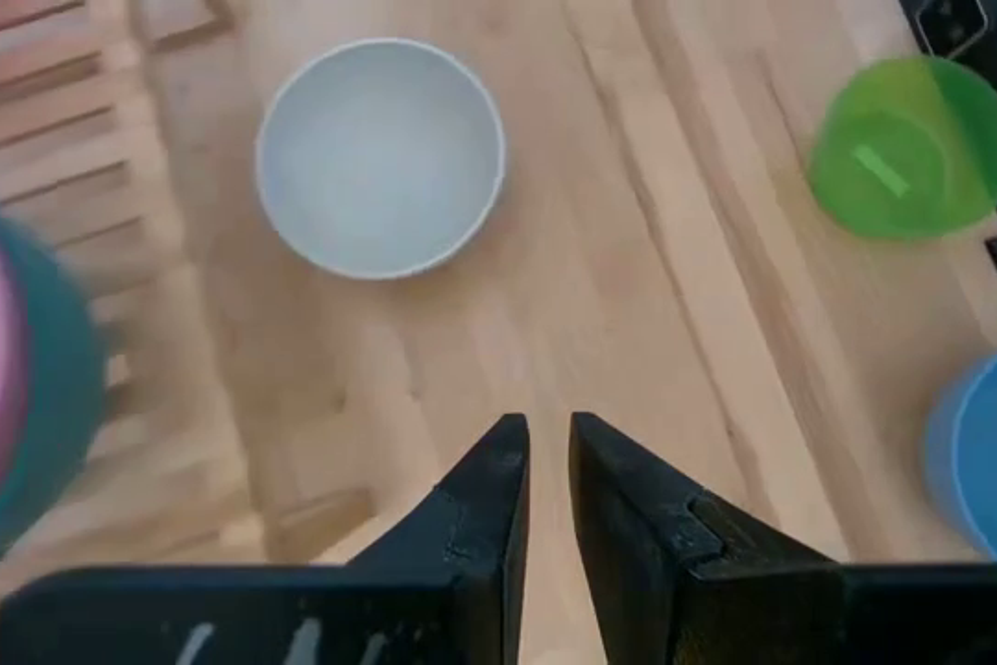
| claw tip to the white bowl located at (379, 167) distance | 13.5 inches |
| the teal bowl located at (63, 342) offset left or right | 6.0 inches to the left |
